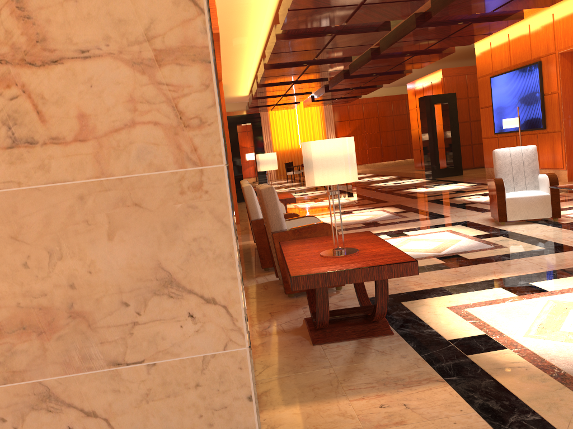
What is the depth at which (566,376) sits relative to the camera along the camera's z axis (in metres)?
2.38

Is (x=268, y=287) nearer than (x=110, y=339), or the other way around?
(x=110, y=339)

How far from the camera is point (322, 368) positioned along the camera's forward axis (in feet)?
9.07

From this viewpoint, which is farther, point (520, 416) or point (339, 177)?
point (339, 177)

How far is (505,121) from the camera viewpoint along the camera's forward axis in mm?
10109

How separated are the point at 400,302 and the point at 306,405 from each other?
1585 millimetres

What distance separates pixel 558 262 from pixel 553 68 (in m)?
7.34

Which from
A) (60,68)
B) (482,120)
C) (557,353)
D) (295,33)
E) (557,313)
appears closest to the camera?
(60,68)

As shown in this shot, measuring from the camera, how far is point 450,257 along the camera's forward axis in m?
4.98

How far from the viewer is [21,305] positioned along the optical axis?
1.52m

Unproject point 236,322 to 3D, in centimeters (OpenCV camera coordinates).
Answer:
(-16, 41, 160)

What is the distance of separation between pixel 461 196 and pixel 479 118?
826 centimetres

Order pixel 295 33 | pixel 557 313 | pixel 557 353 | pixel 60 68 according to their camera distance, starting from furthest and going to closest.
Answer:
pixel 295 33 → pixel 557 313 → pixel 557 353 → pixel 60 68

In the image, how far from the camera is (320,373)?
8.85 ft

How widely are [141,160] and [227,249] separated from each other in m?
0.39

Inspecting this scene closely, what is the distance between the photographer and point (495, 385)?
2368 mm

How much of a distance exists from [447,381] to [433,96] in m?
13.4

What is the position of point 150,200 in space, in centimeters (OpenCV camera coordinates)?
(-42, 2, 154)

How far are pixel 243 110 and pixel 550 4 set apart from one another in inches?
723

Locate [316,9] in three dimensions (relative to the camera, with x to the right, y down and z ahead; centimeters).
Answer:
(44, -273, 728)

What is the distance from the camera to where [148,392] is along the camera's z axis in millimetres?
1579

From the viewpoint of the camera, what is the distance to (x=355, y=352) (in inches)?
115

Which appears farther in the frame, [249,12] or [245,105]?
[245,105]
